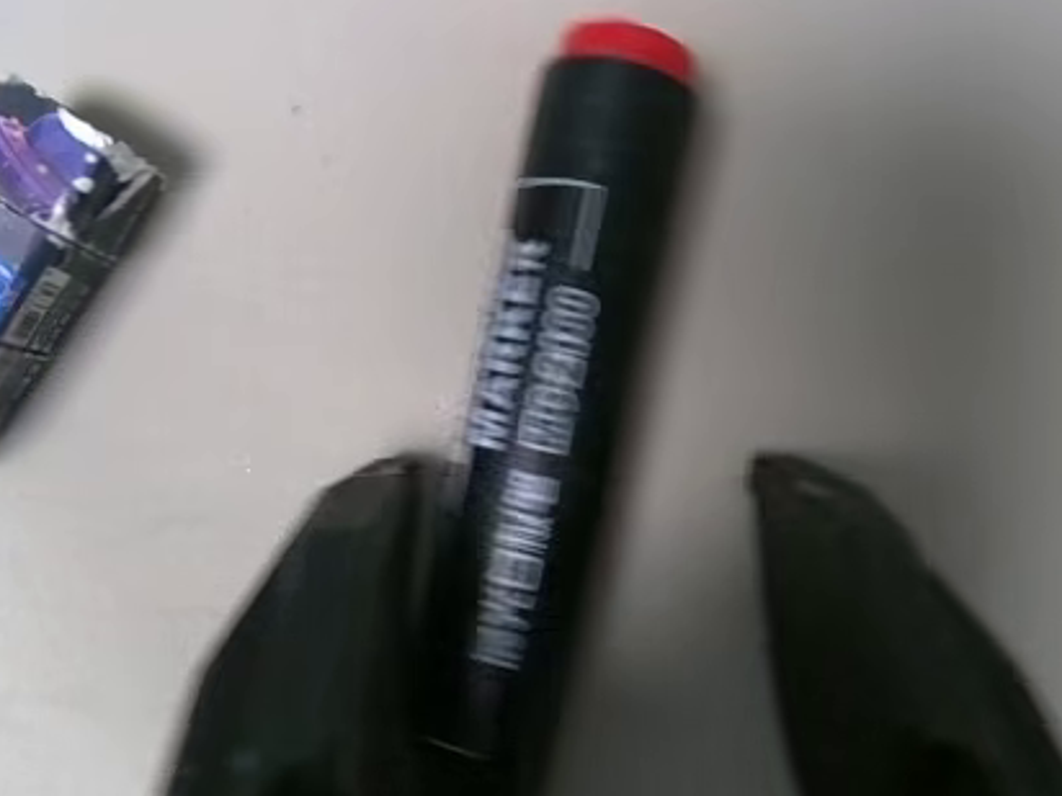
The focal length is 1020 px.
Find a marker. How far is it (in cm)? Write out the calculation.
Position in the image: (617, 88)
Opposite edges: (470, 754), (634, 23)
Size in the image = √((634 - 470)² + (754 - 23)²) = 749 px
True size ≈ 8.4 cm
Depth = focal length · true size / size in the image = 1020 · 8.4 / 749 = 11.4 cm
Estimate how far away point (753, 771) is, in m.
0.125
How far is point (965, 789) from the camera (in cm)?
7.7
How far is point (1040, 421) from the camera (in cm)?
12.3
